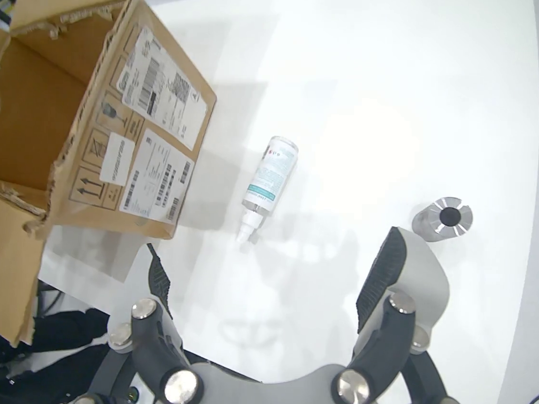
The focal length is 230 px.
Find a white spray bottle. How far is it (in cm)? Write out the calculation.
Pixel: (268, 178)
Edge pixels: (240, 242), (288, 140)
Size in the image = √((288 - 240)² + (242 - 140)²) = 113 px
True size ≈ 14.3 cm
Distance from the camera = focal length × true size / size in the image = 230 × 14.3 / 113 = 29.1 cm
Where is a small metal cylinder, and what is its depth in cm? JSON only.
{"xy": [442, 219], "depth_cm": 21.0}
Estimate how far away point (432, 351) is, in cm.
23.8
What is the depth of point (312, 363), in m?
0.270
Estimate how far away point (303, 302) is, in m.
0.282
